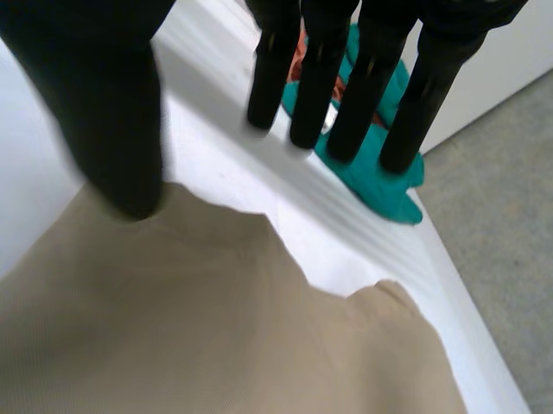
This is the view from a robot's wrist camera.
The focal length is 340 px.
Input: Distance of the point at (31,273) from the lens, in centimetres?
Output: 12.4 centimetres.
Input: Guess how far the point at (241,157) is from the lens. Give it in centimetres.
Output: 29.8 centimetres.
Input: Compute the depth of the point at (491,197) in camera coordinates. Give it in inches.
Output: 28.3 inches.
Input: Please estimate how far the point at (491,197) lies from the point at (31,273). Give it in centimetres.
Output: 81.2 centimetres.
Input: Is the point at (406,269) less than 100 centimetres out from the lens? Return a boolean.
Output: True
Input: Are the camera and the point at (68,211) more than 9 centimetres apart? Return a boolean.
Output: True
